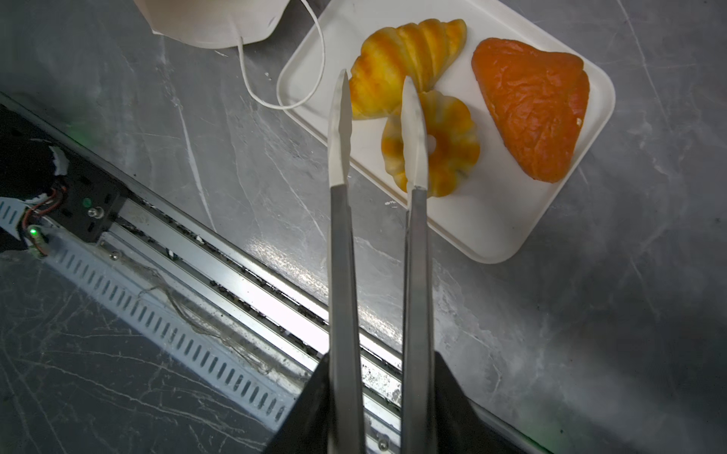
Scanning the picture left to right like English text, which would you reach first, the croissant at <415, 51> or the orange-brown pastry at <534, 84>? -> the croissant
If the column index for the orange-brown pastry at <534, 84> were accidentally copied from the croissant at <415, 51>, would it be too small or too large, with columns numbered left to right? -> too small
